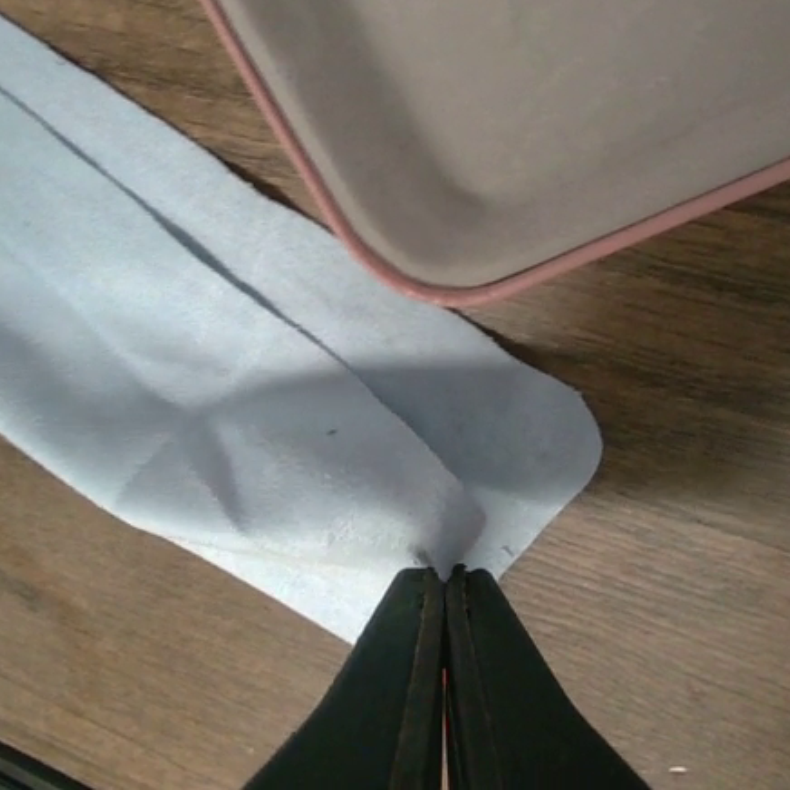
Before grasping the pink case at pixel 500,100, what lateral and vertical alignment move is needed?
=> Right 6 mm, up 64 mm
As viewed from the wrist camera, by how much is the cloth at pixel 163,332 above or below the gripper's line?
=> Up 24 mm
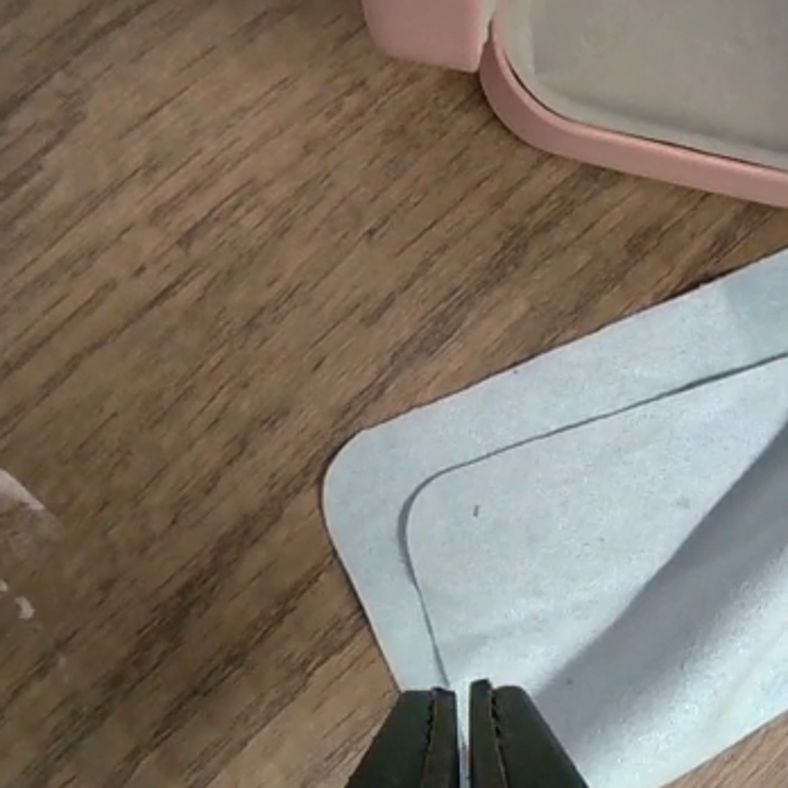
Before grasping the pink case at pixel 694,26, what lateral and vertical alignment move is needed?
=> Right 38 mm, up 69 mm
